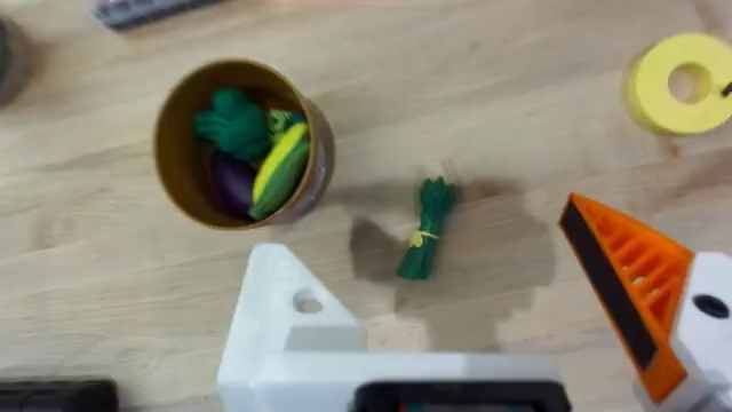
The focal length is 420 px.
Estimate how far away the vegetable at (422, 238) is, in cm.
40.0
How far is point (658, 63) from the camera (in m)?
0.388
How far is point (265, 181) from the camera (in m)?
0.356
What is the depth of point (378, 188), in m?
0.429
